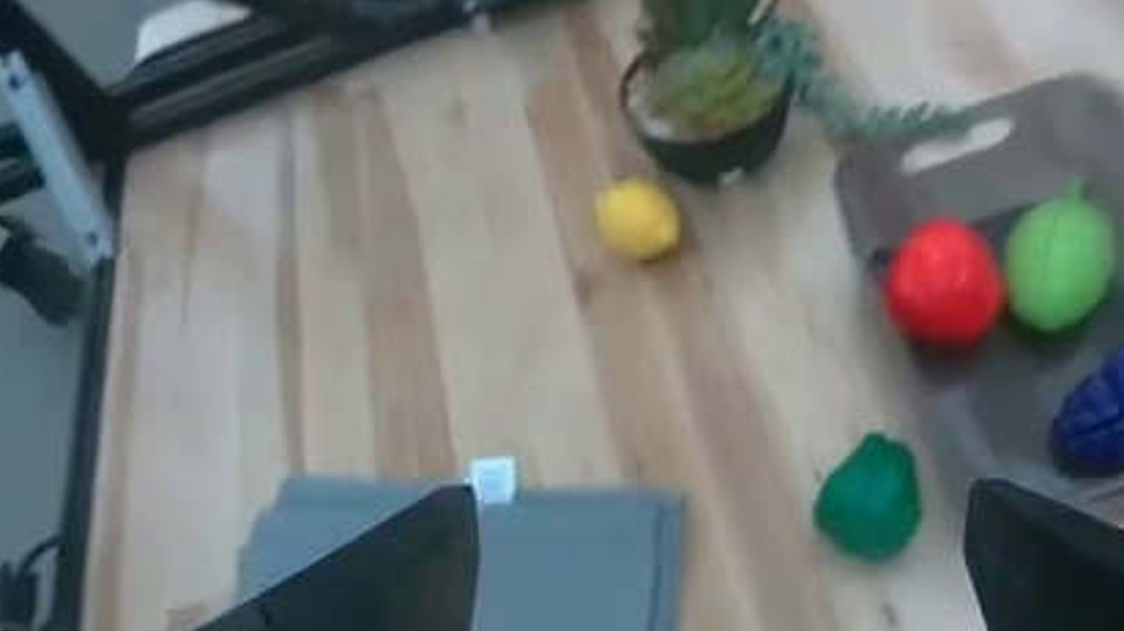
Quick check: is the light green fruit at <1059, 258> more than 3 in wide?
No.
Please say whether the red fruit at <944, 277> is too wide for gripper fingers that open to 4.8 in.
No.
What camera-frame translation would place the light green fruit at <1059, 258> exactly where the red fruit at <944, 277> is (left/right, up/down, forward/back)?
2.1 in left, 0.3 in down, 0.2 in forward.
